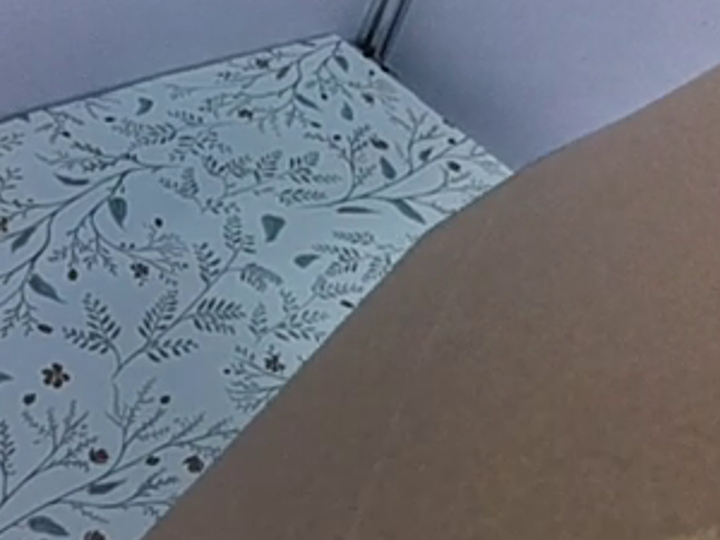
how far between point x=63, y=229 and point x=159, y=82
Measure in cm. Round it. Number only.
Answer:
21
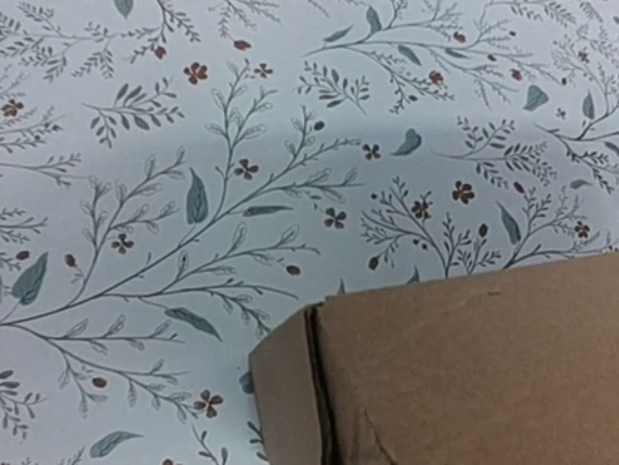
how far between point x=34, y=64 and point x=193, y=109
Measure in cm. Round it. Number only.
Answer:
12
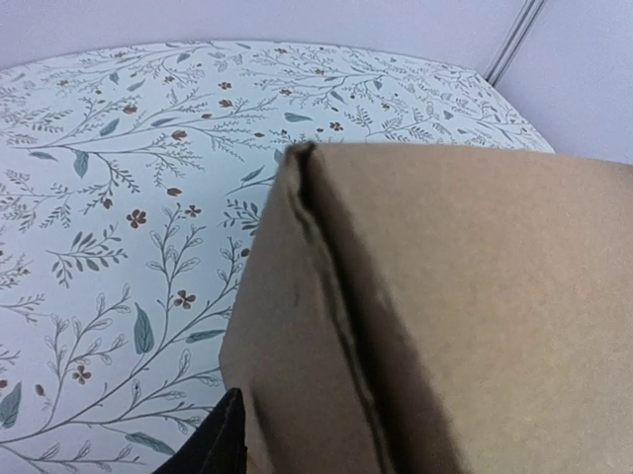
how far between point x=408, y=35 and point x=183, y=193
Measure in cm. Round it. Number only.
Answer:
53
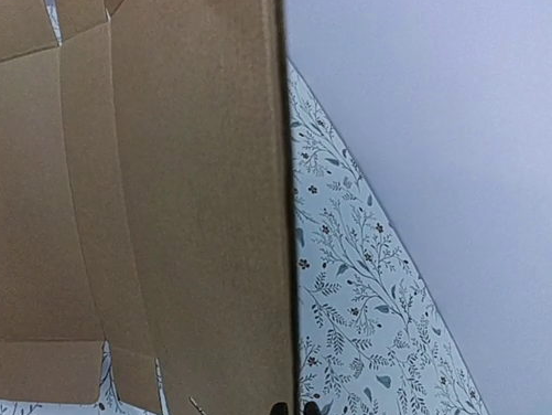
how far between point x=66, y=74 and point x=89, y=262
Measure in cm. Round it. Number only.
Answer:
15
